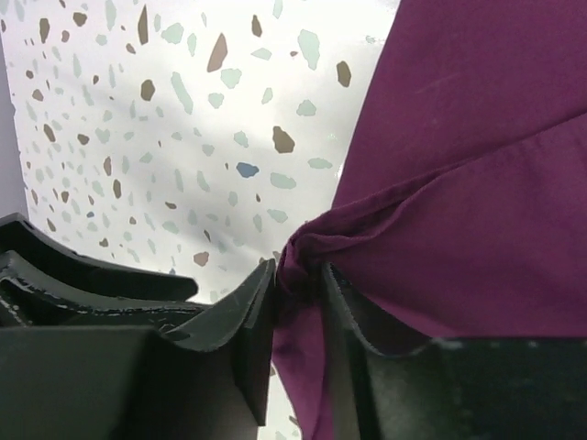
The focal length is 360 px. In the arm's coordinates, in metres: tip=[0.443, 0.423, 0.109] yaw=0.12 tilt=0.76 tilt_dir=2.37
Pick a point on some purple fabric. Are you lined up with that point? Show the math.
Purple fabric: at (455, 224)
Going straight down, the gripper lands at: (299, 267)
Gap right in the image ≈ 0.052 m
Gap up in the image ≈ 0.015 m
Image right, in the arm's axes = (cos(yaw), sin(yaw)) = (cos(0.12), sin(0.12)) = (0.993, 0.120)
Image up, in the arm's axes = (-sin(yaw), cos(yaw)) = (-0.120, 0.993)
Move = gap right × image right + gap up × image up = 0.052 × (0.993, 0.120) + 0.015 × (-0.120, 0.993) = (0.050, 0.021) m
New position = tip + move = (0.443, 0.423) + (0.050, 0.021) = (0.493, 0.444) m
Length of the move = √(0.050² + 0.021²) = 0.054 m
Lined up (within 0.02 m)? 0.054 ≥ 0.02, so no
